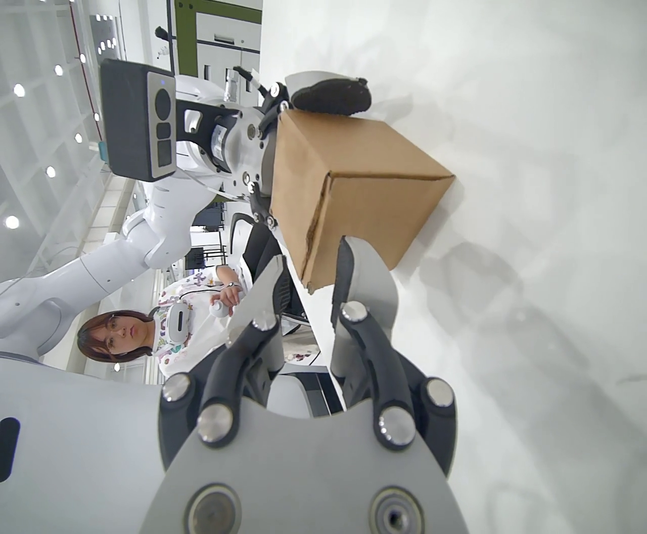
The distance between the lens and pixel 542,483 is 0.101 metres.
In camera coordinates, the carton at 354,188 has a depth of 0.118 metres.
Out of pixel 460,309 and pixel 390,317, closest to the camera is pixel 390,317.
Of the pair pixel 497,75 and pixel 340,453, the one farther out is pixel 497,75.
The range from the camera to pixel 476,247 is 0.128 metres.
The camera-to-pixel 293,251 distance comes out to 0.166 metres.
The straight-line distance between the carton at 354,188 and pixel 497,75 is 0.086 metres.
